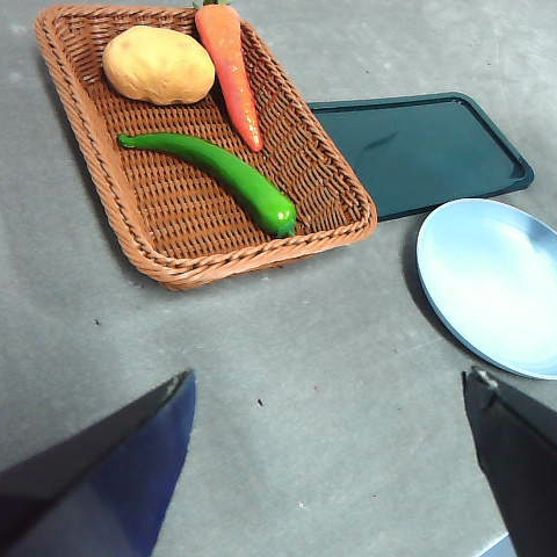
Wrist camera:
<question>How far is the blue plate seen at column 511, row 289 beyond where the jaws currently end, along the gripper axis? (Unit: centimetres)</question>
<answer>36 cm.</answer>
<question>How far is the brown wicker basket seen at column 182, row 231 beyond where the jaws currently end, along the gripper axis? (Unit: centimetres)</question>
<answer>28 cm.</answer>
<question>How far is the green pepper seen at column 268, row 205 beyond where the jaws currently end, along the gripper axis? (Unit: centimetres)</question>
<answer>29 cm.</answer>
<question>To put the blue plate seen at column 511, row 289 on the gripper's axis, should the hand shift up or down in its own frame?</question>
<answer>Down.</answer>
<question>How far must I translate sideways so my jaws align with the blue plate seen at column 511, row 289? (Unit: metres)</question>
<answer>Right: 0.17 m.</answer>
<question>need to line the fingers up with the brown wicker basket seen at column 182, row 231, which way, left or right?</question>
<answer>Left.</answer>
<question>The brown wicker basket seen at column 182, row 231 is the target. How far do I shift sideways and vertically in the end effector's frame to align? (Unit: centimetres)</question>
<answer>Left: 12 cm, then down: 4 cm.</answer>
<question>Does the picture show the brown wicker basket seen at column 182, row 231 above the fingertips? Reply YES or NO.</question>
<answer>YES.</answer>
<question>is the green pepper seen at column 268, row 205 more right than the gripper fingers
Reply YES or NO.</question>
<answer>NO.</answer>
